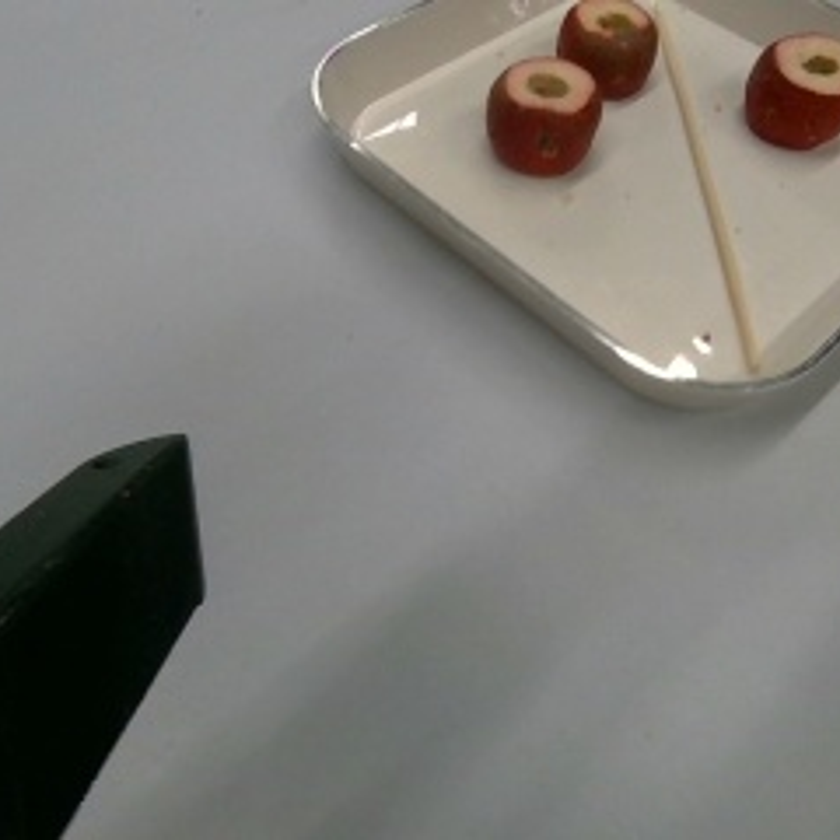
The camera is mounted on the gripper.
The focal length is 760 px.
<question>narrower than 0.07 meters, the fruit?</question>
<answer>Yes</answer>
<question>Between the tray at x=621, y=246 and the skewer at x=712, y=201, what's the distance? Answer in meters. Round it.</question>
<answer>0.03</answer>
